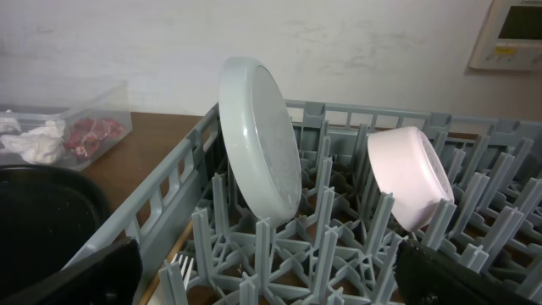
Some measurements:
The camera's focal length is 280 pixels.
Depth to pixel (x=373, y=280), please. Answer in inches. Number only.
10.3

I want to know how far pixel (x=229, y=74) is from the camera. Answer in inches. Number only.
9.1

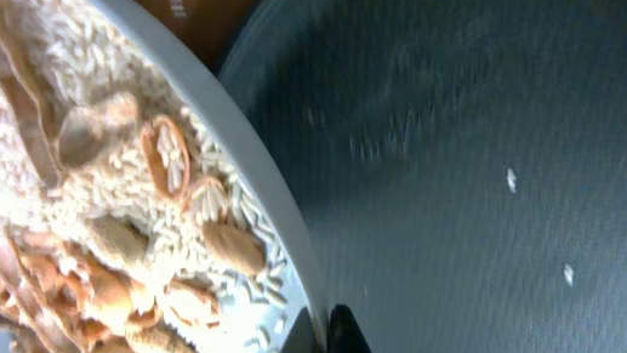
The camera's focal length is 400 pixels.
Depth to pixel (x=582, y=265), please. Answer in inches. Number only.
6.9

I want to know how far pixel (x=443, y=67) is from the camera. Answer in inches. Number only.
6.4

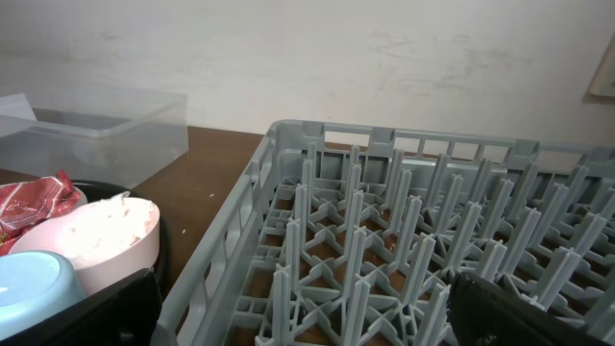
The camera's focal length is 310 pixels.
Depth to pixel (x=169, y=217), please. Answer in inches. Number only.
15.2

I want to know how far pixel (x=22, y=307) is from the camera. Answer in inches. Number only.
6.9

